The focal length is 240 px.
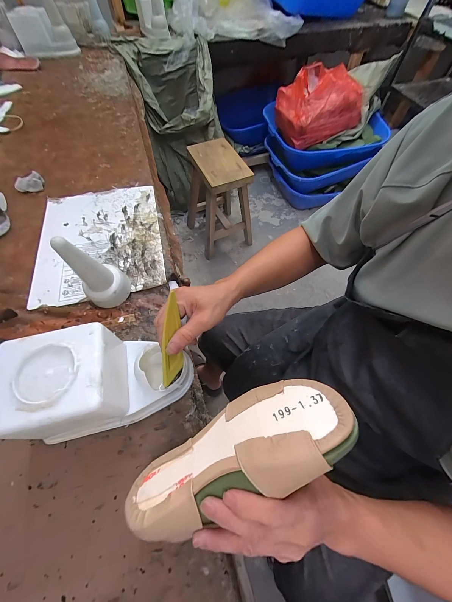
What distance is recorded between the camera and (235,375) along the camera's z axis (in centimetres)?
66.3

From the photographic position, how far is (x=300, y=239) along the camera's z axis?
0.402m

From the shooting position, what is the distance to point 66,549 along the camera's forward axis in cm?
26.7

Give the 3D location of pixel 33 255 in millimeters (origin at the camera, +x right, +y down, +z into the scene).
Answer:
(-375, -88, 464)

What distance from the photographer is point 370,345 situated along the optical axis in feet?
1.040

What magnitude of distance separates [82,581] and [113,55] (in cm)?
153.0

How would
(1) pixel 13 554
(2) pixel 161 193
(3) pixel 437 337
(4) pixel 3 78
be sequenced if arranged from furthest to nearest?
(4) pixel 3 78, (2) pixel 161 193, (1) pixel 13 554, (3) pixel 437 337

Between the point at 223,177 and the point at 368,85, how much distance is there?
0.876m

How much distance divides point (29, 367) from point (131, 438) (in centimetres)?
15.6

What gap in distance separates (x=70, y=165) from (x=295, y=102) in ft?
3.261

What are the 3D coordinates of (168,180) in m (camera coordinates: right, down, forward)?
(-0.314, -0.662, 1.304)

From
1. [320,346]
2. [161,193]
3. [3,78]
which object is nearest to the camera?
[320,346]

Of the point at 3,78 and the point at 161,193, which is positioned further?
the point at 3,78

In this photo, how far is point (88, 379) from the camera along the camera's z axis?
0.246 m

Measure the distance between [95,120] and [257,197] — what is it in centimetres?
105.4

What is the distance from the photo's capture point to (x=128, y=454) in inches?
12.25

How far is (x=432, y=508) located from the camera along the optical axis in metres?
0.266

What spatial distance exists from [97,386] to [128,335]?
0.500 feet

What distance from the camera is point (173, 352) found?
29.4 cm

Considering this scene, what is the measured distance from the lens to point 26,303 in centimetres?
40.7

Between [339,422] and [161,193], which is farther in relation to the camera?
[161,193]

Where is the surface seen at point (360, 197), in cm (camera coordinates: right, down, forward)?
(16.6, -12.8, 29.5)

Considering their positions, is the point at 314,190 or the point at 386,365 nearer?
the point at 386,365
